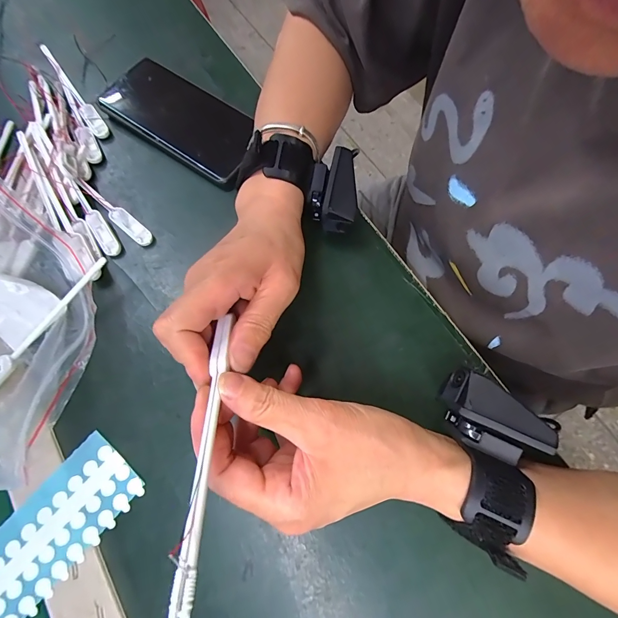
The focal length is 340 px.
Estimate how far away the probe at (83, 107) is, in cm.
35.0
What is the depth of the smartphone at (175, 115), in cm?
32.8
